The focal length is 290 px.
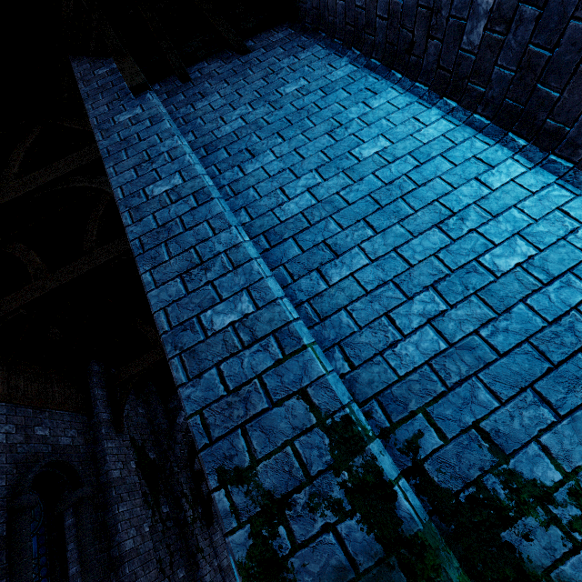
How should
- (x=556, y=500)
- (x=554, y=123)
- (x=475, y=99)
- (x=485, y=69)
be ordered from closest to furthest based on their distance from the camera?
1. (x=556, y=500)
2. (x=554, y=123)
3. (x=485, y=69)
4. (x=475, y=99)

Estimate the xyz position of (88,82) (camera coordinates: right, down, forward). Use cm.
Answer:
(-273, -282, 393)

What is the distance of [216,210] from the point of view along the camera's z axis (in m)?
2.31

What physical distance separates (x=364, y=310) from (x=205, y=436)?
1242mm

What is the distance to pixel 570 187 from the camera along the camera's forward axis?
7.23 ft

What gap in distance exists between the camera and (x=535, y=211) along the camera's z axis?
85.0 inches

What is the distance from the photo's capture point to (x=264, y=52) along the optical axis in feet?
13.5

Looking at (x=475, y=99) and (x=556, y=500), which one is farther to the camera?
(x=475, y=99)

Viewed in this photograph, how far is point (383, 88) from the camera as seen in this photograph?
3.22m

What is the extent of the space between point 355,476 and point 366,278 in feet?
4.13

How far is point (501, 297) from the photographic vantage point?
6.21 feet

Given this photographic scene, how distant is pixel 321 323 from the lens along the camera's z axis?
2020mm

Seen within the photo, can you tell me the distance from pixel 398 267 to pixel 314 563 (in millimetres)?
1733

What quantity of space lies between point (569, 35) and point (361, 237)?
6.02 feet

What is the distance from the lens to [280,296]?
1.86 m

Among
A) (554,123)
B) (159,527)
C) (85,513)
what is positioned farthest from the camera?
(159,527)

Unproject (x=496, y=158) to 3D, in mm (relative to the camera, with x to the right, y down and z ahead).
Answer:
(1742, -1119, 2461)

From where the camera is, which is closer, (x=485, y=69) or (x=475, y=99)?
(x=485, y=69)

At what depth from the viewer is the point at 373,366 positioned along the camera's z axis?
1.82 meters

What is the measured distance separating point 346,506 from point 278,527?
0.32m

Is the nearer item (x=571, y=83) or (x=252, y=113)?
(x=571, y=83)

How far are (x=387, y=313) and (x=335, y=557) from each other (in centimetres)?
131

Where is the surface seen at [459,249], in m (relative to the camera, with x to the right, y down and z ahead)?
(1.22, -0.30, 2.11)
